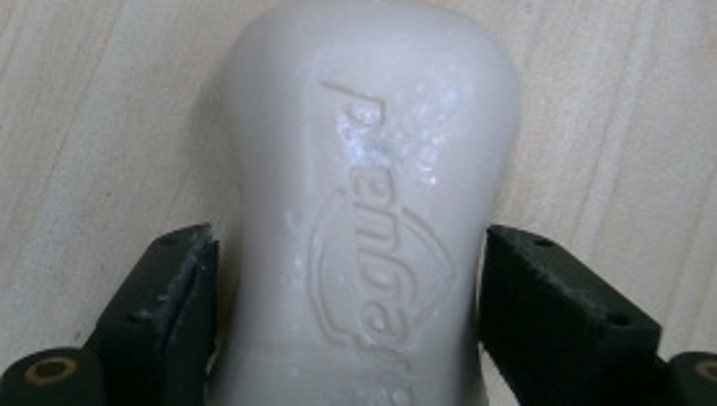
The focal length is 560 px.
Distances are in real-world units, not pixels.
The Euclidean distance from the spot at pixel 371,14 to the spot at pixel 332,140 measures 0.020 metres.
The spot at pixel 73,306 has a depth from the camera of 0.107 metres.
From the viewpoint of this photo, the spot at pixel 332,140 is 0.078 metres away.
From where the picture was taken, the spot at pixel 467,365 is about 0.080 metres away.
